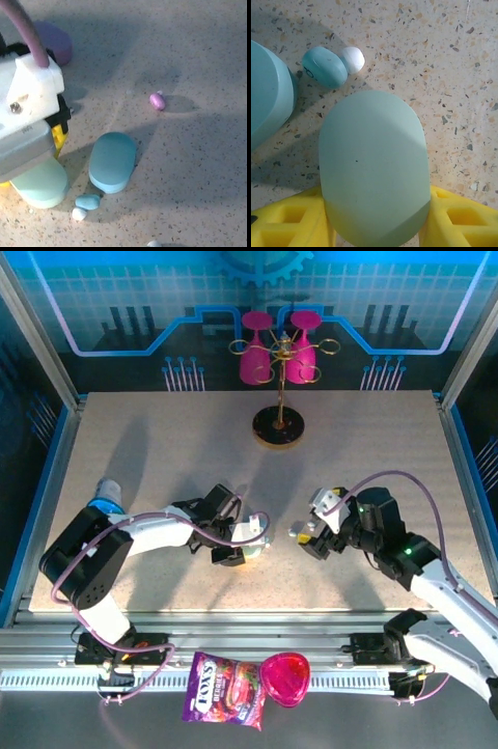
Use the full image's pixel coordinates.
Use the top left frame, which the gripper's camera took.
The depth of the lilac earbud at 158,101 is 13.3 inches.
In this image, the depth of the closed blue case at 111,162 is roughly 10.6 inches.
In reality, the closed blue case at 111,162 is 1.6 inches wide.
The real-world distance between the lilac case at 54,41 and the closed blue case at 111,162 is approximately 6.7 inches.
